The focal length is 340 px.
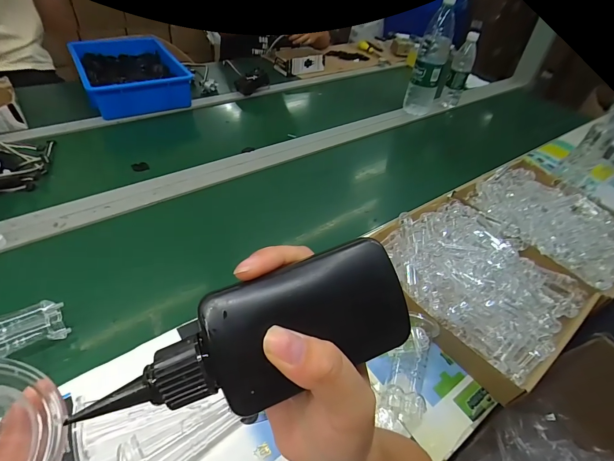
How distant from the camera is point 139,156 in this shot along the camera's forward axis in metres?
0.873

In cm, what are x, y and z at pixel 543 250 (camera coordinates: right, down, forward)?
(42.3, 3.5, 60.4)

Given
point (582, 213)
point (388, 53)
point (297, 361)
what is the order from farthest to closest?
point (388, 53) > point (582, 213) > point (297, 361)

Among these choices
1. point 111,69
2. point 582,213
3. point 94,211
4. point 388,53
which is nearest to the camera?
point 94,211

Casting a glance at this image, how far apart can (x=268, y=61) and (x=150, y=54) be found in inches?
17.35

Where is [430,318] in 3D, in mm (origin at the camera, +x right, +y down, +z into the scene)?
(176, 126, 483)

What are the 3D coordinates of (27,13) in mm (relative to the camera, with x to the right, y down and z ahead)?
(-868, -674, 1046)

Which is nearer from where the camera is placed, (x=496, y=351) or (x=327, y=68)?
(x=496, y=351)

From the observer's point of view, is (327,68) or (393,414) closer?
(393,414)

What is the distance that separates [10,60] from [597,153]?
5.437 ft

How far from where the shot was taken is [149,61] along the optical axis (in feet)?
3.881

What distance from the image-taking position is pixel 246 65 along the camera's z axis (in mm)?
1398

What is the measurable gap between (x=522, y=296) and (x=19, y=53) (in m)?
1.499

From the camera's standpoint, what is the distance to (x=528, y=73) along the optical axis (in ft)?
5.064

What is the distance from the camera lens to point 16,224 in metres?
0.613

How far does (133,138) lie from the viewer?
0.890 m

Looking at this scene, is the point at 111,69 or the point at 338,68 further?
the point at 338,68

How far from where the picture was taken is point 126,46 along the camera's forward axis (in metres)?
1.146

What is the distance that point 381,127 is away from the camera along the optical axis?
1076 millimetres

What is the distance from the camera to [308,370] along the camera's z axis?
135mm

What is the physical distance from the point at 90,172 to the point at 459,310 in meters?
0.844

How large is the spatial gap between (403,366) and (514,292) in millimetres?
197

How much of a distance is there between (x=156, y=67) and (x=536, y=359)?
1.286 meters
